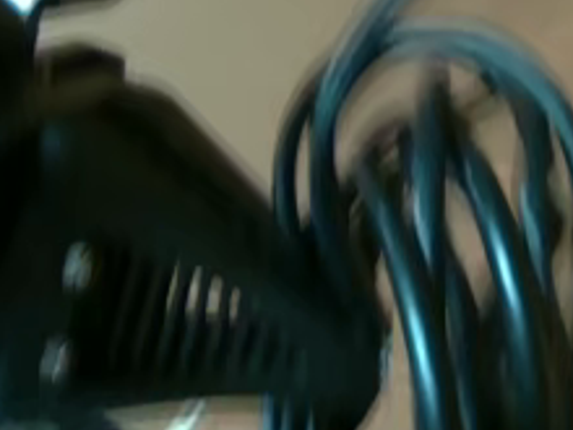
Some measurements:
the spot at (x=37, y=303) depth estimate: 17 cm
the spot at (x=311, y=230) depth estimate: 18 cm
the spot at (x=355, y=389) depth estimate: 17 cm
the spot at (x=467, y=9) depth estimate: 78 cm
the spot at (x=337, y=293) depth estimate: 18 cm
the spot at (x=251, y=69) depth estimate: 91 cm
